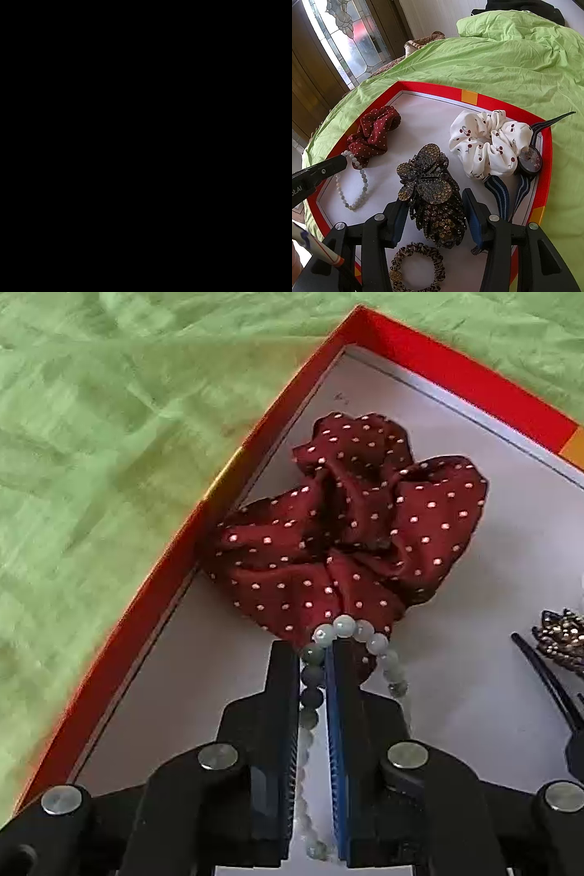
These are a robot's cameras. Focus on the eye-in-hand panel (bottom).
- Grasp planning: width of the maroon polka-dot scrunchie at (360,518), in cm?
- ~7.6 cm
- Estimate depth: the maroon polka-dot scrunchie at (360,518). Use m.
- ~0.154 m
